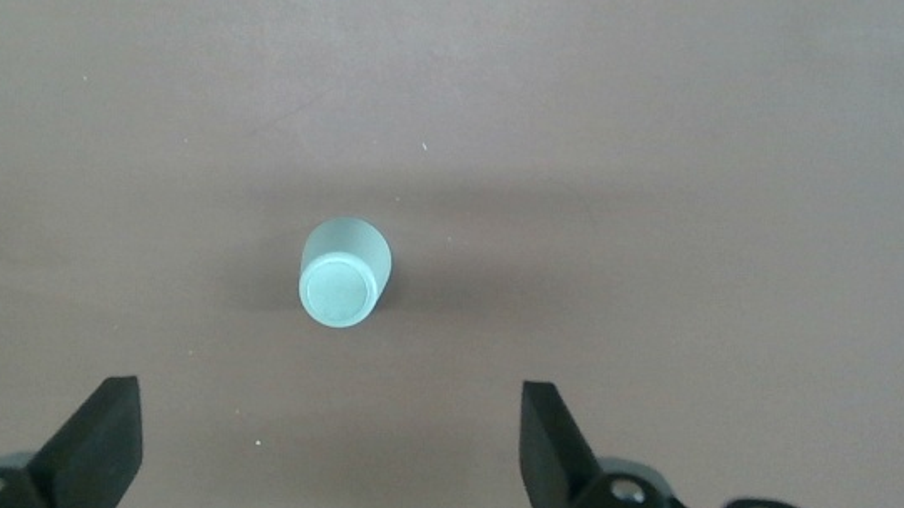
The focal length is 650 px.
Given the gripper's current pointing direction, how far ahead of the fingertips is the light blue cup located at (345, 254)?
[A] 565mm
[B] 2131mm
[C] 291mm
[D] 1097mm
C
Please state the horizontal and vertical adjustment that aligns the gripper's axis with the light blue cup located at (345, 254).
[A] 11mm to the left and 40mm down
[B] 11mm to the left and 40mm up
A
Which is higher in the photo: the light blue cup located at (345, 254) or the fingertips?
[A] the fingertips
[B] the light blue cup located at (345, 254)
B
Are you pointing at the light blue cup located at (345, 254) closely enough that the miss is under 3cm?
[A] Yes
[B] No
B
